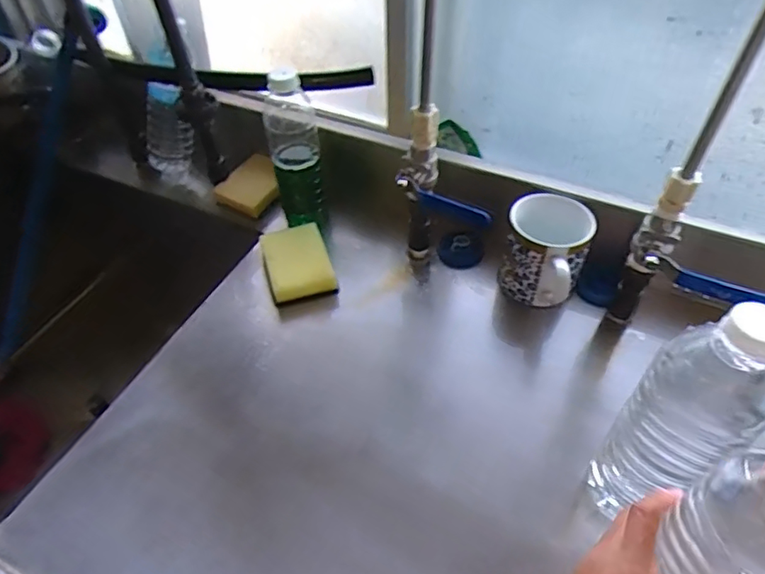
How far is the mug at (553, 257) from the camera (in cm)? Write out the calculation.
Opposite edges: (562, 195), (525, 305)
Real span ≈ 13.0 cm
Span in pixels = √((562 - 525)² + (305 - 195)²) = 116 px
Focal length ≈ 550 px
Depth = focal length × real span / span in pixels = 550 × 13.0 / 116 = 61.6 cm
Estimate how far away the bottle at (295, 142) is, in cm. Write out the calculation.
Opposite edges: (280, 68), (308, 223)
Real span ≈ 19.1 cm
Span in pixels = √((308 - 280)² + (223 - 68)²) = 158 px
Depth = focal length × real span / span in pixels = 550 × 19.1 / 158 = 66.5 cm
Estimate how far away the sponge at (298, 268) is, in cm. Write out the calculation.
Opposite edges: (289, 228), (306, 298)
Real span ≈ 8.9 cm
Span in pixels = √((306 - 289)² + (298 - 228)²) = 72 px
Depth = focal length × real span / span in pixels = 550 × 8.9 / 72 = 68.0 cm
